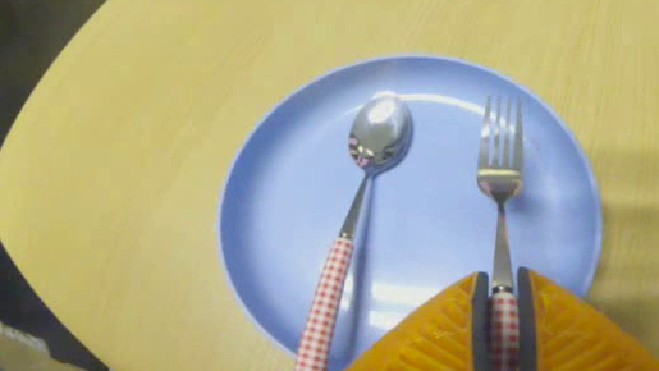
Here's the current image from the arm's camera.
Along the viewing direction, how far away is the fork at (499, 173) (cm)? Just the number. 19
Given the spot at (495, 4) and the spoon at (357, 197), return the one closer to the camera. spoon at (357, 197)
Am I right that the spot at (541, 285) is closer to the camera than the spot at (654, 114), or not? Yes
